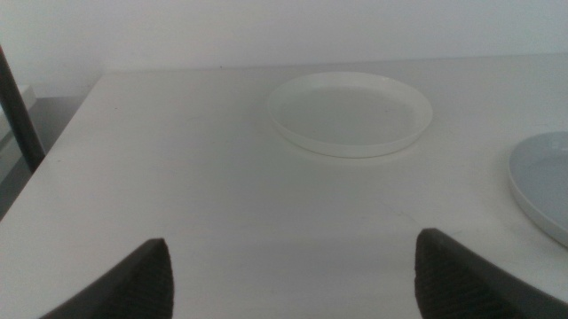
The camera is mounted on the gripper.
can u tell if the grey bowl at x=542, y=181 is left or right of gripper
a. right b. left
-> a
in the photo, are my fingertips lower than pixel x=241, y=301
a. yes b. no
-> b
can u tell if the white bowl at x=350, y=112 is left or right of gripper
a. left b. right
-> b
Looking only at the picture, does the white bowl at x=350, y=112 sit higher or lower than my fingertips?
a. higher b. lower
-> a
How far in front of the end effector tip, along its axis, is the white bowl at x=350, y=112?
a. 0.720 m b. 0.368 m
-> b
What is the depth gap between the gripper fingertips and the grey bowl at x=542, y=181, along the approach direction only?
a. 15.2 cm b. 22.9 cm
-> b
